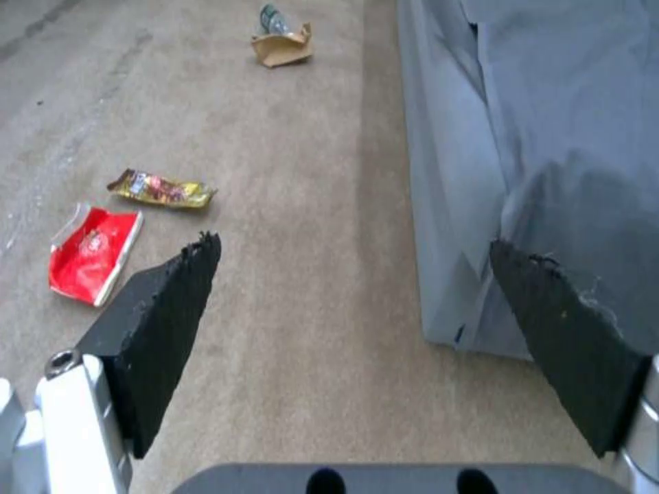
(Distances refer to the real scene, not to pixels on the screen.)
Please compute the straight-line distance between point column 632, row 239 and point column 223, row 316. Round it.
approximately 0.50 meters

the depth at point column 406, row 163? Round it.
approximately 0.78 meters

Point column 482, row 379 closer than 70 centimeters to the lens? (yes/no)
yes

